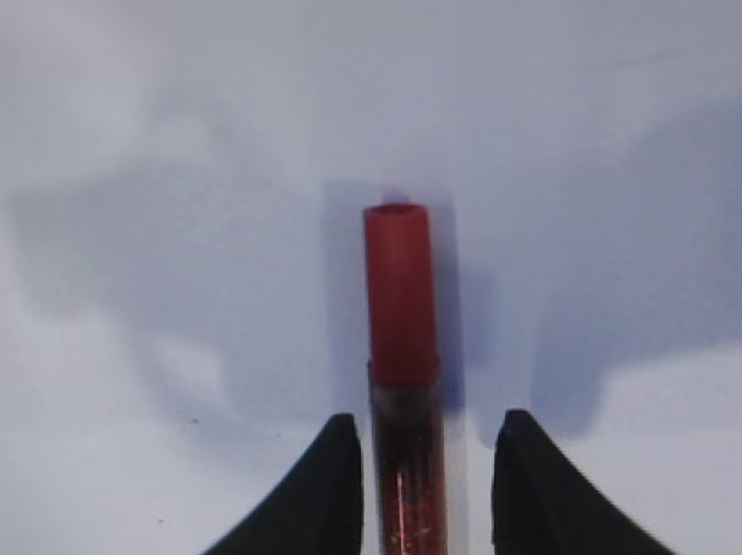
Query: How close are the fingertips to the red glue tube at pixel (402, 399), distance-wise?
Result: 8 mm.
